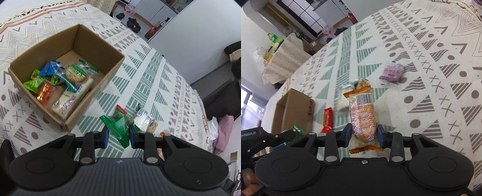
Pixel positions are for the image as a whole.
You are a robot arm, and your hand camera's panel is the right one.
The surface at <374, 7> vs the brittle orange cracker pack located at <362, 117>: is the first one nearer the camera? no
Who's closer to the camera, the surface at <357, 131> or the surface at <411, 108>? surface at <357, 131>
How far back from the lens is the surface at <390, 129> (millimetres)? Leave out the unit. 182
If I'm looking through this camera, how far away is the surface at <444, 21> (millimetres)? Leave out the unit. 195
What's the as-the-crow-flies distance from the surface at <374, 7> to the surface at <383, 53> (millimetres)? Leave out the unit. 1343
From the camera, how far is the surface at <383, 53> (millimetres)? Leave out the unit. 279
